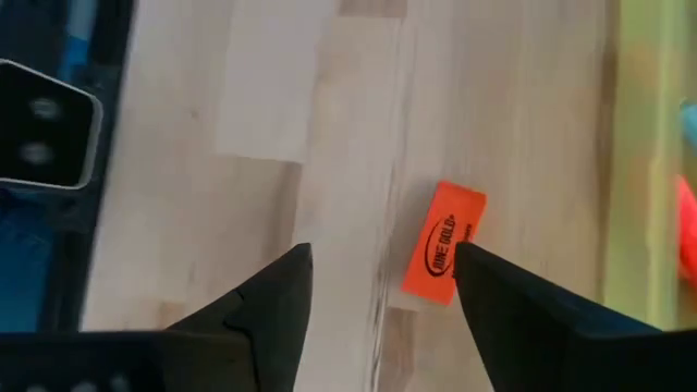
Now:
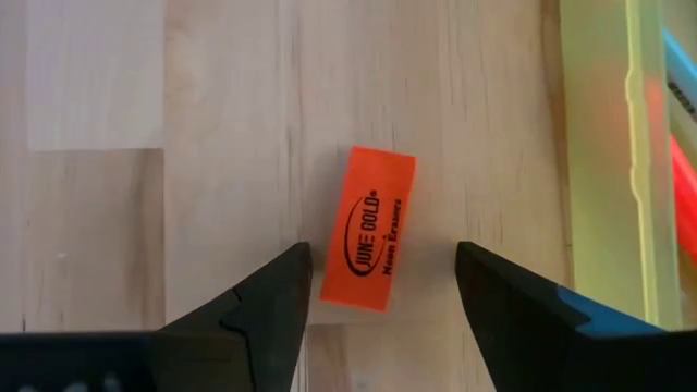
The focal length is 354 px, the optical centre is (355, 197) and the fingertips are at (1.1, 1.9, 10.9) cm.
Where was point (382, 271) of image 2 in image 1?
[451, 275]
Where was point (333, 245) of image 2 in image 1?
[417, 251]
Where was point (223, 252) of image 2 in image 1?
[335, 245]
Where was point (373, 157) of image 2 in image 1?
[454, 190]
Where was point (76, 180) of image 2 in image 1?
[239, 176]
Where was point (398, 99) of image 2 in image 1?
[478, 150]
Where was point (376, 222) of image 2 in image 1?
[450, 238]
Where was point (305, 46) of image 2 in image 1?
[413, 104]
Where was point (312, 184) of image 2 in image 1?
[405, 204]
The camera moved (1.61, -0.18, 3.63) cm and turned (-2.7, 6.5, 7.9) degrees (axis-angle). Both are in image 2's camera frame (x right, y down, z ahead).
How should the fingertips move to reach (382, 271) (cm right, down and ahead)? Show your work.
In image 1: (451, 275)
Lens distortion: small
Without the rotation = (451, 275) rotated by (2.7, -6.5, -7.9) degrees = (417, 245)
Disparity in x = 417 - 382 = 35 px
Pixels from centre = 417 - 355 = 62 px
Depth = (focal length × move right - pixels from centre × move ahead) / disparity = (354 × 1.61 - 62 × 3.63) / 35 = (569.94 - 225.06) / 35 = 344.88 / 35 = 9.9 cm
Right of the camera = (x - centre x) × depth / focal length = (382 - 355) × 9.9 / 354 = 0.8 cm
Down from the camera = (y - centre y) × depth / focal length = (271 - 197) × 9.9 / 354 = 2.1 cm
Offset = (right, down, depth) - fingertips = (0.8, 2.1, 9.9) - (1.1, 1.9, 10.9) = (-0.3, 0.2, -1.0) cm
Would the fingertips close on that exact spot? yes
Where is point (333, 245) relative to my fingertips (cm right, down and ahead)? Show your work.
In image 1: (417, 251)
Lens distortion: small
Without the rotation = (417, 251) rotated by (2.7, -6.5, -7.9) degrees = (382, 227)
Disparity in x = 382 - 333 = 49 px
Pixels from centre = 382 - 355 = 27 px
Depth = (focal length × move right - pixels from centre × move ahead) / disparity = (354 × 1.61 - 27 × 3.63) / 49 = (569.94 - 98.01) / 49 = 471.93 / 49 = 9.6 cm
Right of the camera = (x - centre x) × depth / focal length = (333 - 355) × 9.6 / 354 = -0.6 cm
Down from the camera = (y - centre y) × depth / focal length = (245 - 197) × 9.6 / 354 = 1.3 cm
Offset = (right, down, depth) - fingertips = (-0.6, 1.3, 9.6) - (1.1, 1.9, 10.9) = (-1.7, -0.6, -1.3) cm
Would the fingertips close on that exact spot? yes
